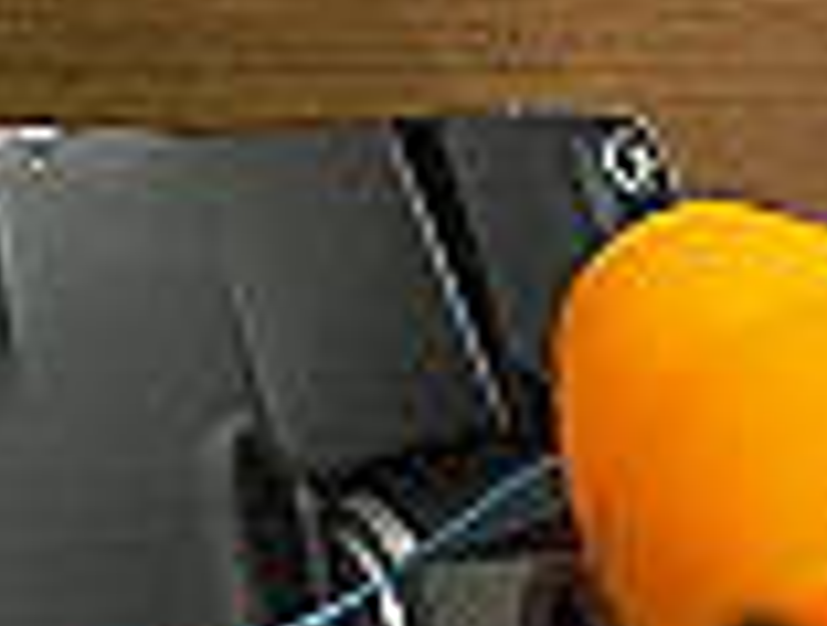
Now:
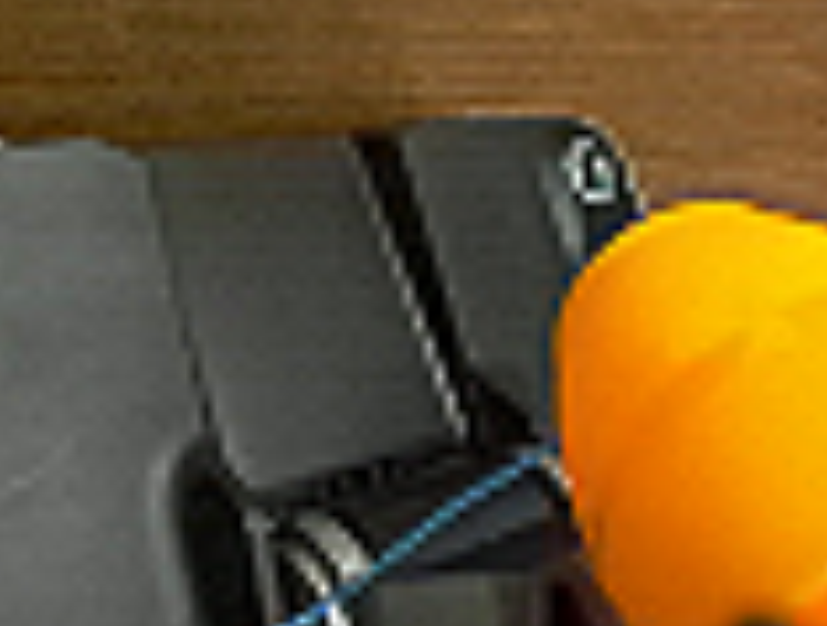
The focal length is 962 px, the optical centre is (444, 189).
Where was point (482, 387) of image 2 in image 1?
[524, 378]
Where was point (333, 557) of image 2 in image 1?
[382, 537]
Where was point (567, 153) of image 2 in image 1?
[608, 143]
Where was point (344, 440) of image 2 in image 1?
[389, 426]
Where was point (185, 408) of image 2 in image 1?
[236, 392]
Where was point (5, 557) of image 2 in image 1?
[63, 531]
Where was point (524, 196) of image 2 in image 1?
[564, 187]
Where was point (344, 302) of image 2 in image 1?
[388, 290]
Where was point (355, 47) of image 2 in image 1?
[399, 38]
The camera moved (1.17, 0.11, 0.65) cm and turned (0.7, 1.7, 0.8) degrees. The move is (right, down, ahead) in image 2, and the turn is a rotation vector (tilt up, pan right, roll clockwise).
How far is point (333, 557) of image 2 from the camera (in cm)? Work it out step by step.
In image 1: (382, 537)
Lens distortion: small
Without the rotation = (382, 537) rotated by (-0.7, -1.7, -0.8) degrees = (358, 552)
Shift in x = 358 - 333 = 25 px
Pixels from centre = 358 - 444 = -86 px
Depth = (focal length · move right - pixels from centre · move ahead) / shift = (962 · 1.17 - (-86) · 0.65) / 25 = (1125.54 - (-55.9)) / 25 = 1181.44 / 25 = 47.3 cm
